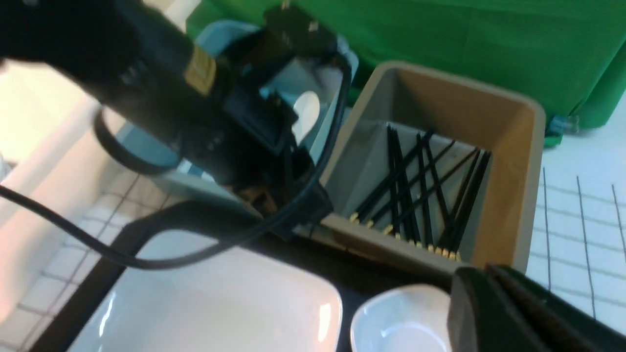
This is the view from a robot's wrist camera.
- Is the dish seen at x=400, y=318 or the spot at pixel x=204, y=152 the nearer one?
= spot at pixel x=204, y=152
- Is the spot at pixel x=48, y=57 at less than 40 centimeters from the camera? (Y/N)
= Y
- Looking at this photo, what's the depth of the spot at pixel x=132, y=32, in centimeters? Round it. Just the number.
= 22
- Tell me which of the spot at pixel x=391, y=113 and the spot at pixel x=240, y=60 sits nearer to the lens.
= spot at pixel x=240, y=60
